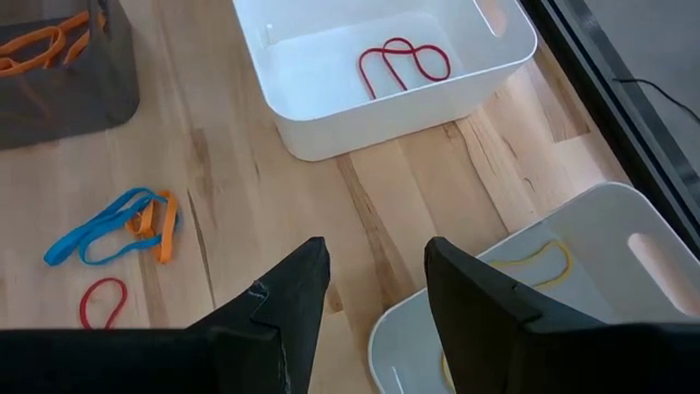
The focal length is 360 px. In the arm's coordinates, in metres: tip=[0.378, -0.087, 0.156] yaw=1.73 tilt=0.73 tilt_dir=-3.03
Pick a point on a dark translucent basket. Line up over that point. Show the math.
Dark translucent basket: pixel (69, 100)
Where the gripper would land: (355, 301)
Offset right in the image ≈ -0.200 m
Offset up in the image ≈ 0.127 m
Image right, in the arm's axes = (cos(yaw), sin(yaw)) = (cos(1.73), sin(1.73)) = (-0.159, 0.987)
Image up, in the arm's axes = (-sin(yaw), cos(yaw)) = (-0.987, -0.159)
Move = offset right * image right + offset up * image up = -0.200 * (-0.159, 0.987) + 0.127 * (-0.987, -0.159) = (-0.094, -0.218) m
Target = tip + move = (0.378, -0.087) + (-0.094, -0.218) = (0.284, -0.305) m
Length of the move = sqrt((-0.094)^2 + (-0.218)^2) = 0.237 m
Lined up already (within 0.02 m)? 0.237 >= 0.02, so no
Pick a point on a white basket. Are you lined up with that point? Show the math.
White basket: pixel (310, 36)
Where the gripper would land: (355, 301)
Offset right in the image ≈ -0.042 m
Offset up in the image ≈ 0.233 m
Image right, in the arm's axes = (cos(yaw), sin(yaw)) = (cos(1.73), sin(1.73)) = (-0.159, 0.987)
Image up, in the arm's axes = (-sin(yaw), cos(yaw)) = (-0.987, -0.159)
Move = offset right * image right + offset up * image up = -0.042 * (-0.159, 0.987) + 0.233 * (-0.987, -0.159) = (-0.223, -0.079) m
Target = tip + move = (0.378, -0.087) + (-0.223, -0.079) = (0.155, -0.166) m
Length of the move = sqrt((-0.223)^2 + (-0.079)^2) = 0.237 m
Lined up (within 0.02 m)? 0.237 >= 0.02, so no
